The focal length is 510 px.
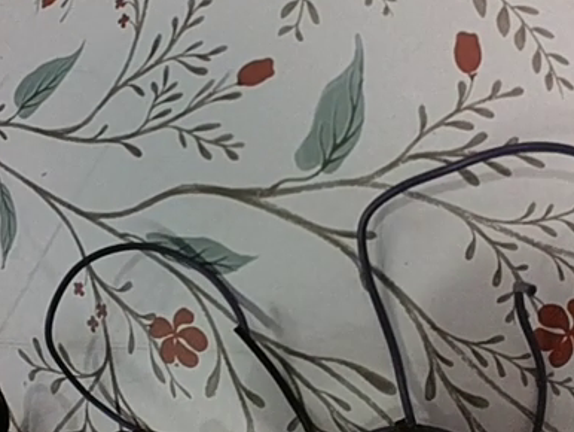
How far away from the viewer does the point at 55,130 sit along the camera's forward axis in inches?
5.53

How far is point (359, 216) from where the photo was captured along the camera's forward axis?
0.360ft

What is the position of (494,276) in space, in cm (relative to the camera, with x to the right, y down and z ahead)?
(4.3, 1.3, 10.0)

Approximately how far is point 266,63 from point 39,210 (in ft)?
0.268

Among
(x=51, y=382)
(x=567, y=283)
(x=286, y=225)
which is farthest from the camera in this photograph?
(x=51, y=382)

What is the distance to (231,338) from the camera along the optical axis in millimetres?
118

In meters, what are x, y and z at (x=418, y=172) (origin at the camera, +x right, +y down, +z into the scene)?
(0.028, -0.009, 0.106)

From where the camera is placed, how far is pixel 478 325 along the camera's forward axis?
10.0 centimetres

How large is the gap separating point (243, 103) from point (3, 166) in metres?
0.087

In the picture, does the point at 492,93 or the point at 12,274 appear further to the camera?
the point at 12,274

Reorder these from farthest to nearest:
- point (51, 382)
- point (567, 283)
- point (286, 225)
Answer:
point (51, 382)
point (286, 225)
point (567, 283)

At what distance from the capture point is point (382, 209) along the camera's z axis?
0.355 ft

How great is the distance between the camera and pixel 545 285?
0.096m

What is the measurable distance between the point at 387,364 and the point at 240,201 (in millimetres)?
50

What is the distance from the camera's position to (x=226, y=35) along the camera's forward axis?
4.83 inches

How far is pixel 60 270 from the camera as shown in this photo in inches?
5.38

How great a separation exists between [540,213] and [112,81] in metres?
0.115

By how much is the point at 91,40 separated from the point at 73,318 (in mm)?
82

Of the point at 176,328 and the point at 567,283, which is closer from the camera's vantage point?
the point at 567,283

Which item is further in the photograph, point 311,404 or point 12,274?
point 12,274

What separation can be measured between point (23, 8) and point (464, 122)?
5.85 inches

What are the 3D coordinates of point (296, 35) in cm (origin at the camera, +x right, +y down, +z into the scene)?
(0.3, -4.3, 11.6)

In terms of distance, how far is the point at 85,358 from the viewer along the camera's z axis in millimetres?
132
